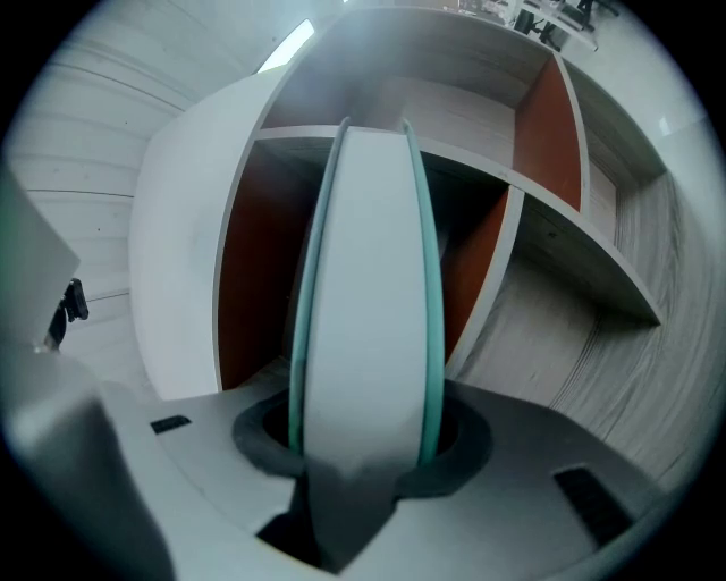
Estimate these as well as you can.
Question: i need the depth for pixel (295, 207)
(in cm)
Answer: Its depth is about 20.8 centimeters.

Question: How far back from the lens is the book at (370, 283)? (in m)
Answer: 0.073 meters or so.

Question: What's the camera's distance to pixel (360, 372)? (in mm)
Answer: I'd estimate 63 millimeters.

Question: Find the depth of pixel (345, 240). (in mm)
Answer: Its depth is about 77 millimeters.

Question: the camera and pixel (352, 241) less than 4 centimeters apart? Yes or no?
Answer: no

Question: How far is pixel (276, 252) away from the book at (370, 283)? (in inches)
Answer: Roughly 7.1 inches.

